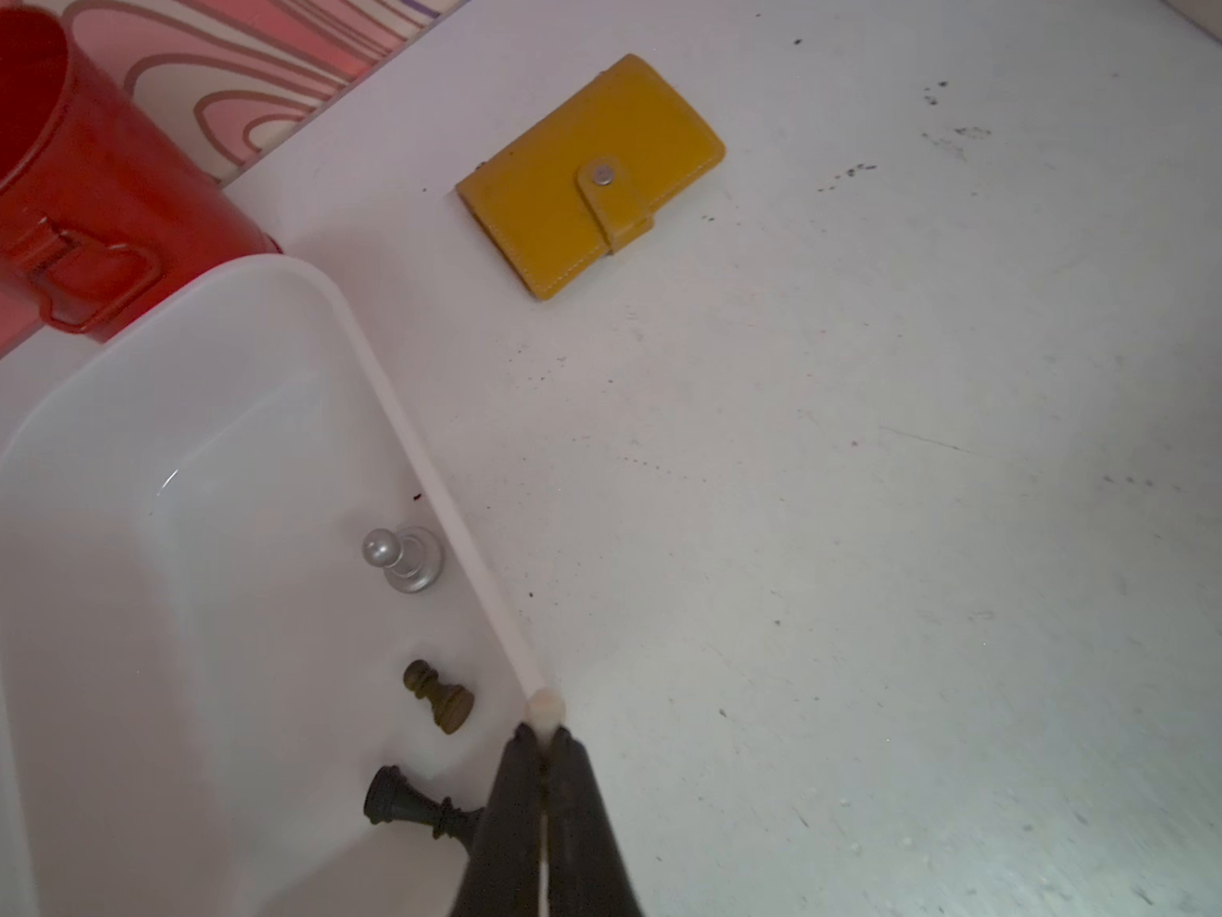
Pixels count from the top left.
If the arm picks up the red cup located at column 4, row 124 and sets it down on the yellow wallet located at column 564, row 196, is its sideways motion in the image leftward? no
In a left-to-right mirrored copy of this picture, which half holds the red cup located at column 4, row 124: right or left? right
